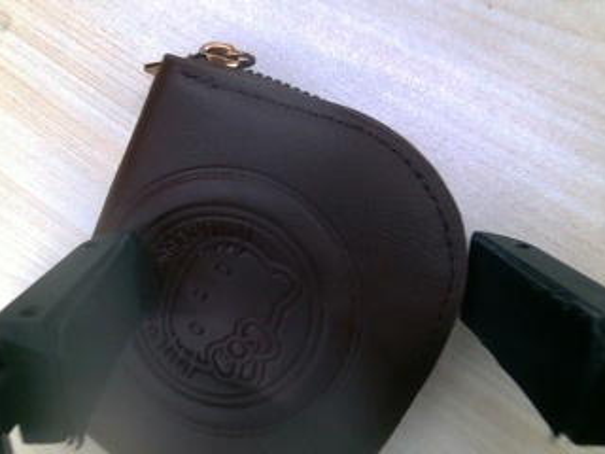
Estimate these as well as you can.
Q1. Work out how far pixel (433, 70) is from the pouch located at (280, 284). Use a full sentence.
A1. The straight-line distance between pixel (433, 70) and the pouch located at (280, 284) is 0.066 m.

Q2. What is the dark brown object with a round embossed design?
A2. It is a small zippered pouch.

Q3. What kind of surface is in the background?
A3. A light wood-grain surface

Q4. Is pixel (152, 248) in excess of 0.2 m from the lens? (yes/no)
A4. no

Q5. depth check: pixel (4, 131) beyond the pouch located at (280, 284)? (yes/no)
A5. yes

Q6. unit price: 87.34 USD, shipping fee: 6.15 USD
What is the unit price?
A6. The unit price is 87.34 USD.

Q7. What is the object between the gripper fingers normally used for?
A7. Holding coins or other small items

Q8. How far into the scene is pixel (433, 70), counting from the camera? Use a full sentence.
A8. The distance from the camera to pixel (433, 70) comes out to 0.107 m.

